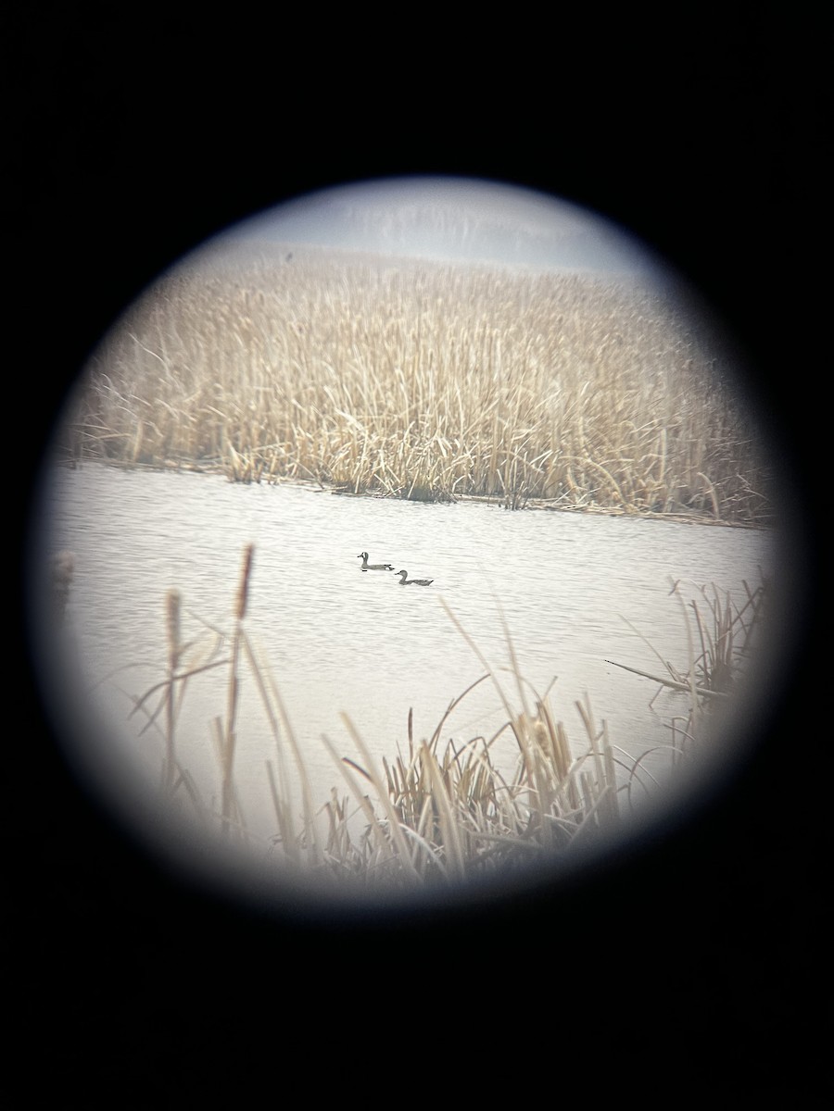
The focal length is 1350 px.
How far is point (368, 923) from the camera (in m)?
3.246
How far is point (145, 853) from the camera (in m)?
3.296
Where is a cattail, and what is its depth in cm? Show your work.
Position in the image: (244, 583)
Opposite edges: (238, 620), (250, 544)
Span in the image = √((250 - 238)² + (620 - 544)²) = 77 px
True span ≈ 16.0 cm
Distance from the camera = focal length · true span / span in the image = 1350 · 16.0 / 77 = 280.5 cm
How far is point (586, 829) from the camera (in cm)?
335.7
